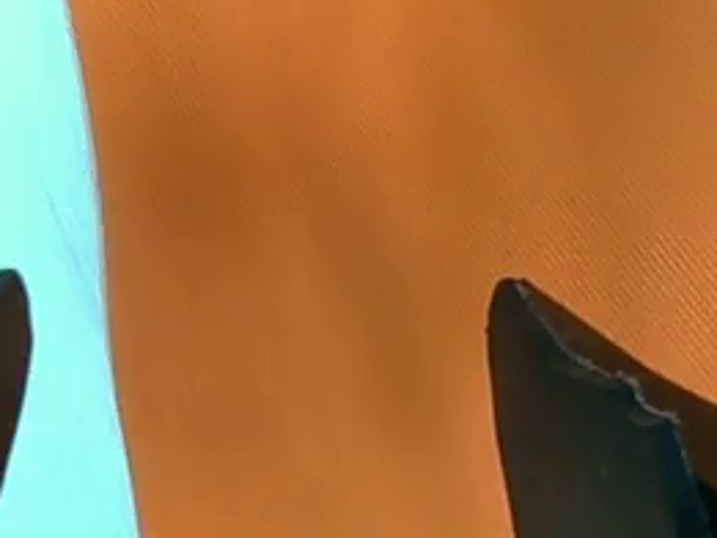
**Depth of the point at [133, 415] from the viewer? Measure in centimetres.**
22.2 centimetres

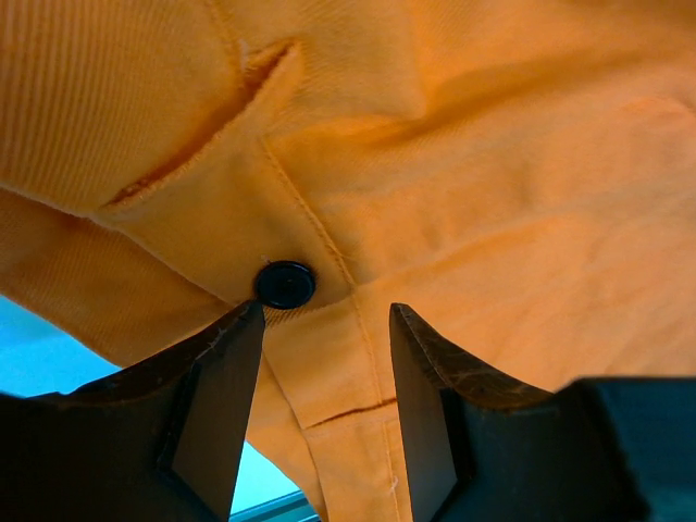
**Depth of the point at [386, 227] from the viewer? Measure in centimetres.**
16.4 centimetres

